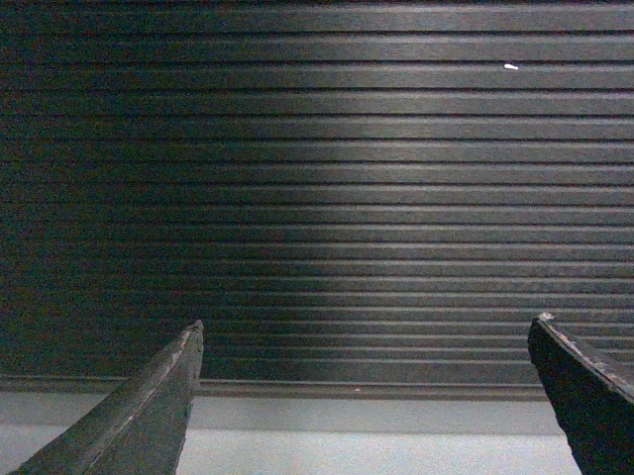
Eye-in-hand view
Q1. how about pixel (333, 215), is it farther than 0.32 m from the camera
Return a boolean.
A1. True

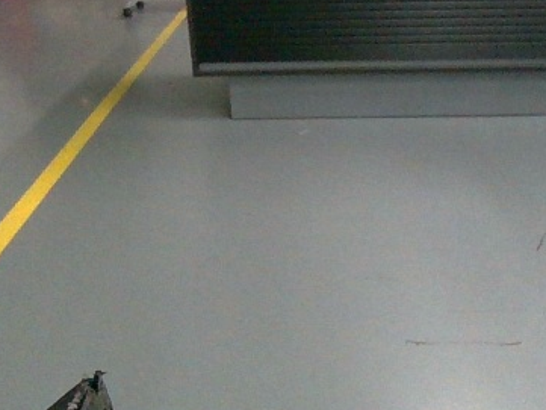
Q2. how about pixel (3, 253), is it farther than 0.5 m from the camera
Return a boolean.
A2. True

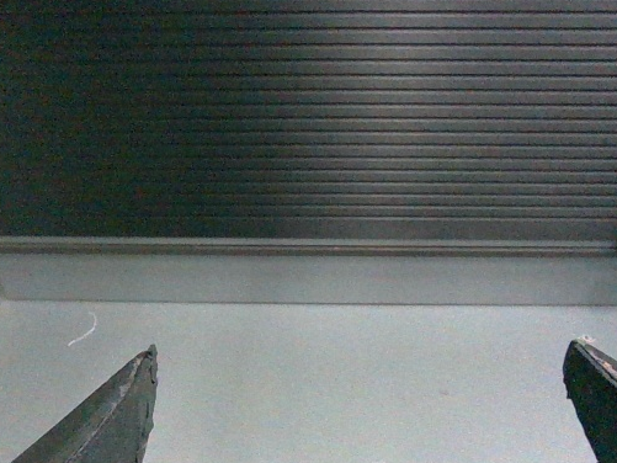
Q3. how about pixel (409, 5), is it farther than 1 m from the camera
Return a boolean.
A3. False

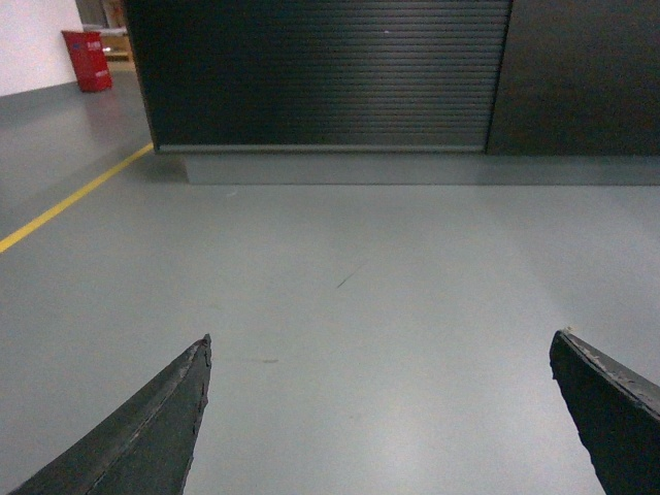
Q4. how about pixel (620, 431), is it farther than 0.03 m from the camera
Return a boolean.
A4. True

